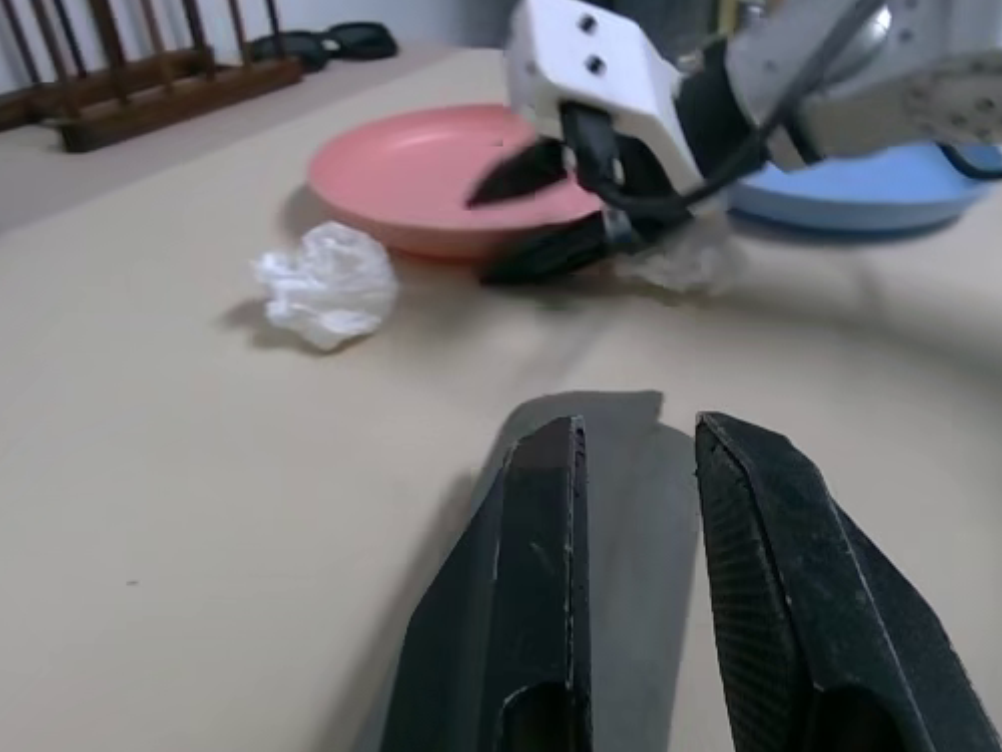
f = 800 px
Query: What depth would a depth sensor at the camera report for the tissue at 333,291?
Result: Roughly 33.0 cm from the viewpoint.
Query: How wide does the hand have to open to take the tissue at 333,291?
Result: Around 5.4 cm, I'd say.
